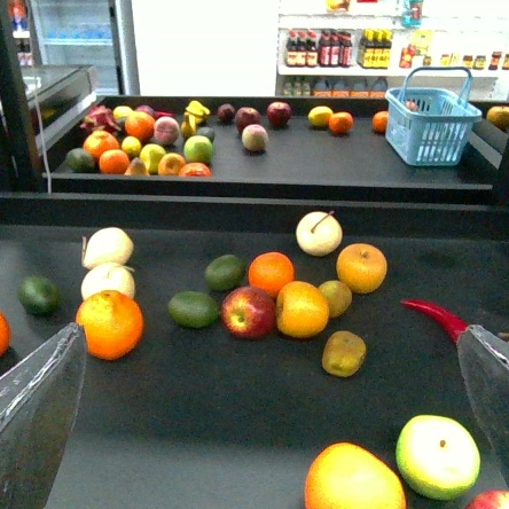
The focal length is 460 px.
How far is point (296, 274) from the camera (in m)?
0.860
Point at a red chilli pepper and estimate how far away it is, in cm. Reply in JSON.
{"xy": [435, 315], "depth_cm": 74.5}
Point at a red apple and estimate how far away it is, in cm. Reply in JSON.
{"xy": [249, 311], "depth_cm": 67.7}
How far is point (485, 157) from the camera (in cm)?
126.0
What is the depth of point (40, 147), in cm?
122.8
